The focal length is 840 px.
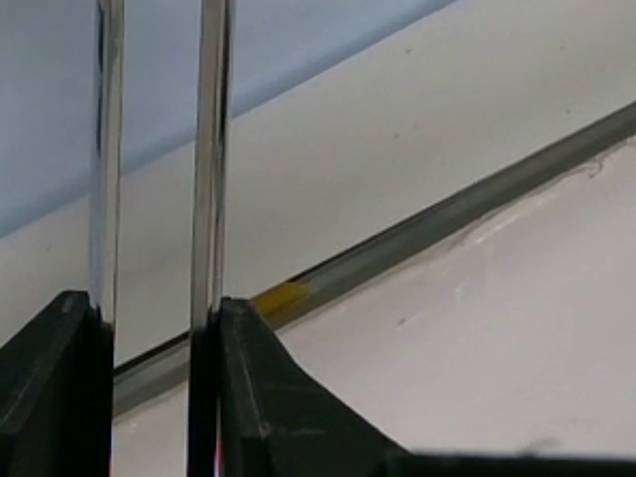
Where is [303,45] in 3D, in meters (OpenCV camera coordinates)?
(-0.005, -0.055, 0.242)

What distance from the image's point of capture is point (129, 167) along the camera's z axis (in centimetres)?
23.3

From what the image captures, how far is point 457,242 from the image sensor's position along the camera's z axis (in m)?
0.316

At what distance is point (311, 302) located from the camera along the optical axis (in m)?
0.296

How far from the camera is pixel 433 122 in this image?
0.290 meters

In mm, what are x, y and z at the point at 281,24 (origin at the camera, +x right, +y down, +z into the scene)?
(-10, -60, 235)

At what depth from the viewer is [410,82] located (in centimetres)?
27.7

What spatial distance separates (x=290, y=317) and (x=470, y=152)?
8.6 cm

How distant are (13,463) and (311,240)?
0.207m

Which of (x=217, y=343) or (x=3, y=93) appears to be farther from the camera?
(x=3, y=93)

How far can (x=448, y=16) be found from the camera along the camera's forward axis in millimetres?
274

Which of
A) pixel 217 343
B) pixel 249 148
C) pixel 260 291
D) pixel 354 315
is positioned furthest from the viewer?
pixel 354 315

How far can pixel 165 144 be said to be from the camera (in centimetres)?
23.6

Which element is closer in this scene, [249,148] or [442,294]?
[249,148]

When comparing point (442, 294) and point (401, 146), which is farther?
point (442, 294)

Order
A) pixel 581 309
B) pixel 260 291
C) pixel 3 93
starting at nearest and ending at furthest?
pixel 3 93
pixel 260 291
pixel 581 309

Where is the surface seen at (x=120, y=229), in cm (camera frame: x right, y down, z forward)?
(-5.8, -0.3, 24.5)

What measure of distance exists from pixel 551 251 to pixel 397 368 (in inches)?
3.00

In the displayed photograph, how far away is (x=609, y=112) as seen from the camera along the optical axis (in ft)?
1.099

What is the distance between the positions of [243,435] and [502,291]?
269mm

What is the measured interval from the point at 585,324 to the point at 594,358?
0.024 meters

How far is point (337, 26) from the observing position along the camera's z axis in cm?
24.5

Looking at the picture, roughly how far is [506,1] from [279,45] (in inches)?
3.39
